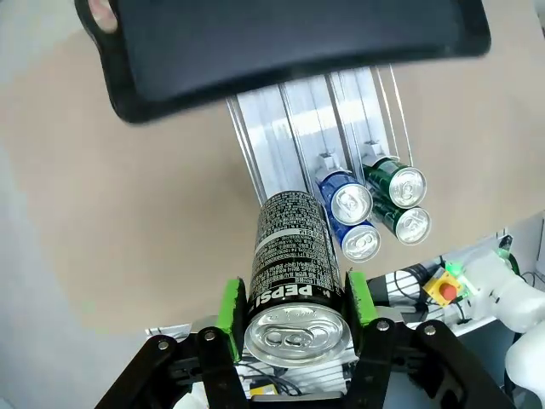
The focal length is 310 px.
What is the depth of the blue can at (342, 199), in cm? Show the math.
Physical size ≈ 4.8 cm
Opposite edges: (330, 210), (361, 185)
Size in the image = √((361 - 330)² + (210 - 185)²) = 40 px
Depth = focal length × physical size / size in the image = 310 × 4.8 / 40 = 37.2 cm
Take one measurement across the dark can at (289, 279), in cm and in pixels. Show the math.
Physical size ≈ 4.4 cm
Opposite edges: (250, 286), (338, 271)
Size in the image = √((338 - 250)² + (286 - 271)²) = 89 px
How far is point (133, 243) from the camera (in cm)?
52.5
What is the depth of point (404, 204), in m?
0.360
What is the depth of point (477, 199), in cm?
50.9
